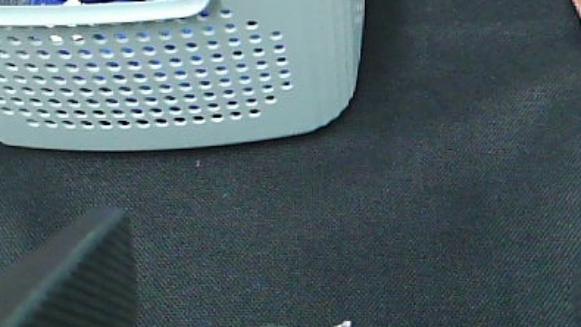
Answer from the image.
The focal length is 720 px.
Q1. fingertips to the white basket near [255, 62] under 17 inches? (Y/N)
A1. Y

